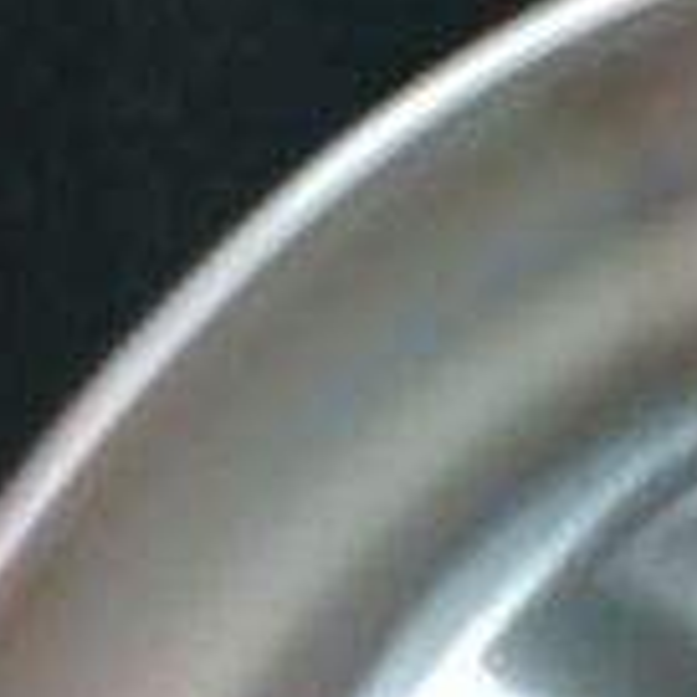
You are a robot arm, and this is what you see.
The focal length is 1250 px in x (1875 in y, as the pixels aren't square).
At what distance from the camera does pixel [433, 38] appear in inches? Answer in JSON.
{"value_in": 3.4}
Measure how far pixel [484, 17] and pixel [17, 171] are from each other. Use inches. Answer in JSON.
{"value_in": 1.3}
What's the z-distance of pixel [7, 105] from the camera in inches? Answer in JSON.
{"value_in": 3.5}
Pixel [484, 17] is how far from the camera in inches? Answer in JSON.
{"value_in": 3.4}
What's the length of the vector from pixel [64, 381] to pixel [2, 253] in inches? Answer in JSON.
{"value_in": 0.3}
